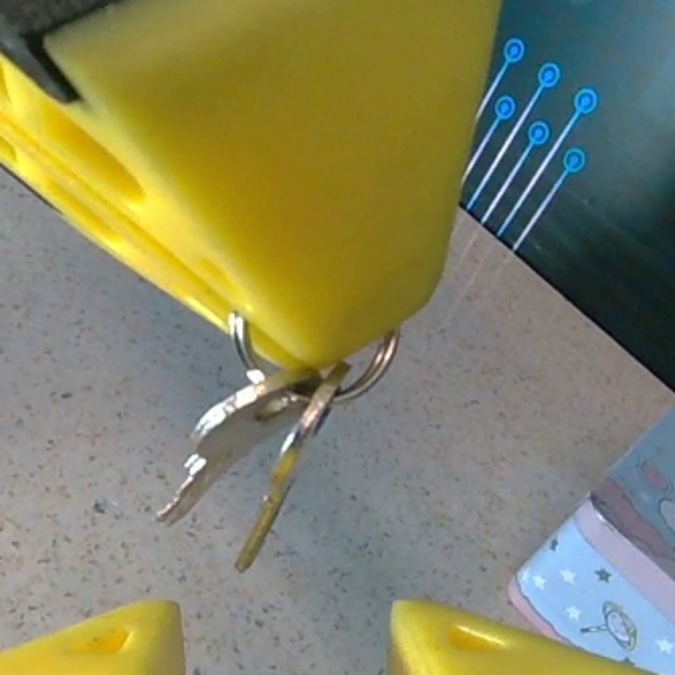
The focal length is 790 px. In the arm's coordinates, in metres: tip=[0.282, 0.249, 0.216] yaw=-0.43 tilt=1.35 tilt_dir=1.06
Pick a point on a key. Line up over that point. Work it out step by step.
Key: pixel (336, 372)
Going straight down, the gripper lands: below the picture
Gap right in the picture ≈ -0.008 m
Gap up in the picture ≈ 0.005 m
Picture right, in the arm's axes = (cos(yaw), sin(yaw)) = (cos(-0.43), sin(-0.43)) = (0.909, -0.417)
Picture up, in the arm's axes = (-sin(yaw), cos(yaw)) = (0.417, 0.909)
Move = gap right × picture right + gap up × picture up = -0.008 × (0.909, -0.417) + 0.005 × (0.417, 0.909) = (-0.005, 0.008) m
New position = tip + move = (0.282, 0.249) + (-0.005, 0.008) = (0.277, 0.257) m
Distance to move = √((-0.005)² + 0.008²) = 0.009 m
Lined up before the move (within 0.02 m)? 0.009 < 0.02, so yes
